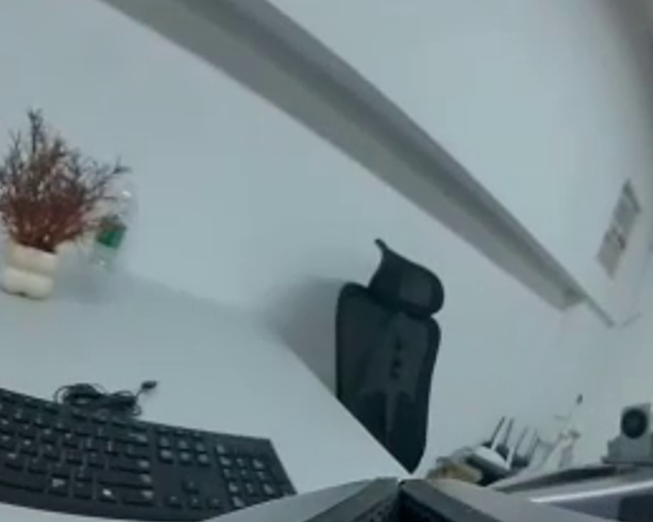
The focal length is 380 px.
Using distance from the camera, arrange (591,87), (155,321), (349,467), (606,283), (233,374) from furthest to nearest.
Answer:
(606,283) → (591,87) → (155,321) → (233,374) → (349,467)

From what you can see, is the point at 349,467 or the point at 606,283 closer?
the point at 349,467

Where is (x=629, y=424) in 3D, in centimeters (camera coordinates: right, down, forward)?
(17.4, 9.5, 16.7)

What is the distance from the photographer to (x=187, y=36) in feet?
2.940

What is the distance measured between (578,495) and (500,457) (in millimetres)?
2088

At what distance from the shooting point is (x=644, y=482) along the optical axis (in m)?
0.116

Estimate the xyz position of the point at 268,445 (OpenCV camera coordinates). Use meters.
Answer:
(-0.075, 0.222, 0.436)

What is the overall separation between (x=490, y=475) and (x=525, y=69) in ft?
4.694

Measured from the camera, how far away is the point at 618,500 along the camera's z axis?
112 millimetres

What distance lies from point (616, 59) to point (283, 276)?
1977 mm

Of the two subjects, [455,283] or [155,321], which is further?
[455,283]

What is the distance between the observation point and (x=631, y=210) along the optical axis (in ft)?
6.368

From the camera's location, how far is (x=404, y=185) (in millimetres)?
1306

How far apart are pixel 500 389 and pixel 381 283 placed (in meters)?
1.394

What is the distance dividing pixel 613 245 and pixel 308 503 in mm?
2512

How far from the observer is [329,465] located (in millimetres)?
478

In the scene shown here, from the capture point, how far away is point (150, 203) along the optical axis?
3.116 ft

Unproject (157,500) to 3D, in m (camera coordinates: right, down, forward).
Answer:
(-0.149, 0.197, 0.281)

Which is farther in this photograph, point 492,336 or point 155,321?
point 492,336

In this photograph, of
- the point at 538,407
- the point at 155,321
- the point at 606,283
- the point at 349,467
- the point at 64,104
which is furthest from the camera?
the point at 538,407

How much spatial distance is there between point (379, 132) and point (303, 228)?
1.310ft

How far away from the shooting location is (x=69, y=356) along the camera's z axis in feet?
1.503

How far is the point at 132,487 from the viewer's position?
28.1 centimetres
